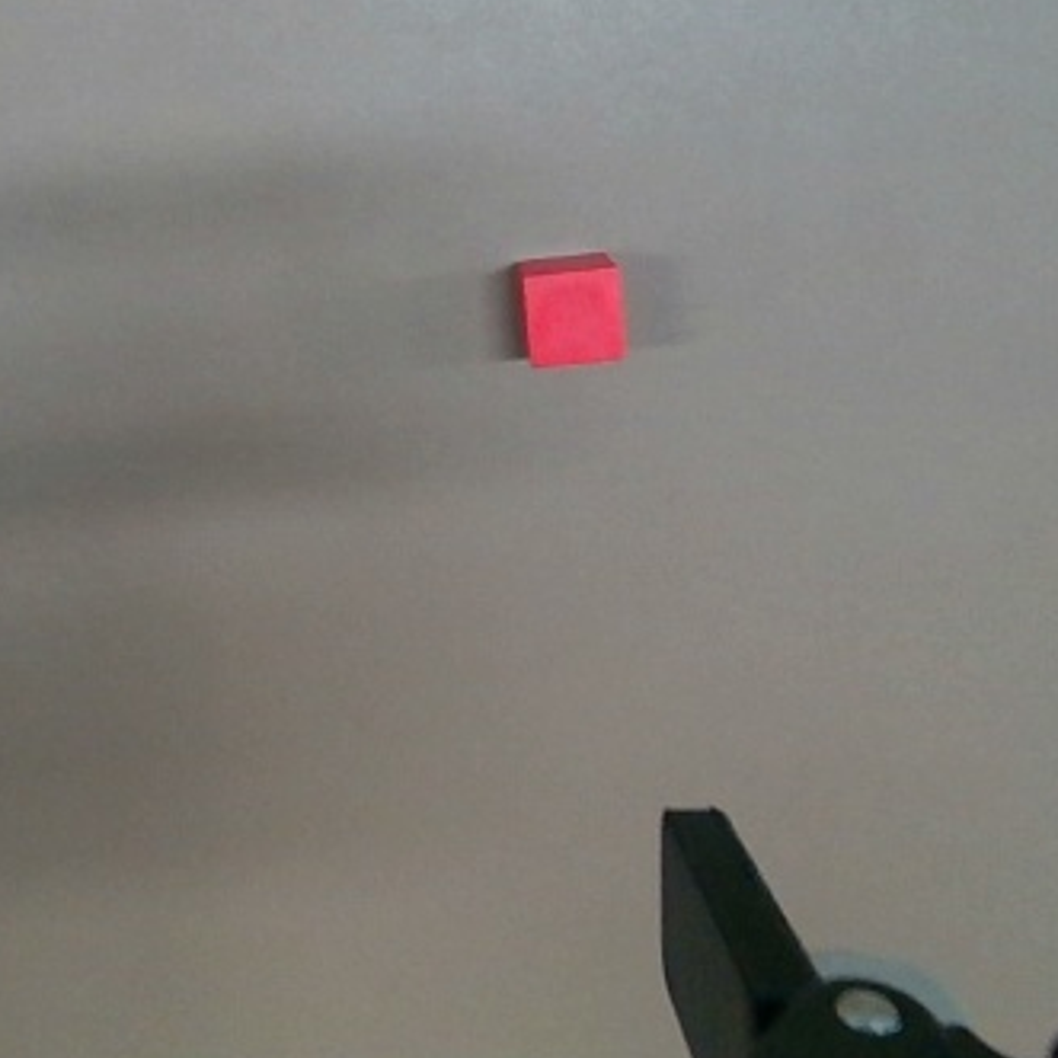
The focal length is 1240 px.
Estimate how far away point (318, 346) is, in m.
0.498
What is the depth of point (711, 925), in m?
0.124
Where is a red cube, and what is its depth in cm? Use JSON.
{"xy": [576, 327], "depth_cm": 46.4}
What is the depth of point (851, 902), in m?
0.559
